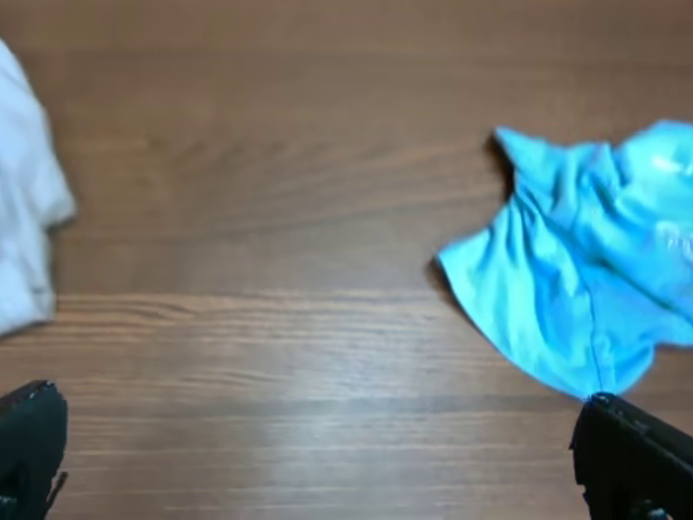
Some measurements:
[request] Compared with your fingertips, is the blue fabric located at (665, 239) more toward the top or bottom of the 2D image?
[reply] top
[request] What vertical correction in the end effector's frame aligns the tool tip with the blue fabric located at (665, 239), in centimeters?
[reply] down: 11.0 cm
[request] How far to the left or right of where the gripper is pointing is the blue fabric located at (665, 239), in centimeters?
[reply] right: 24.6 cm
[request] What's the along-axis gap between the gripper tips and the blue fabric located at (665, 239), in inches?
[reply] approximately 10.8 in
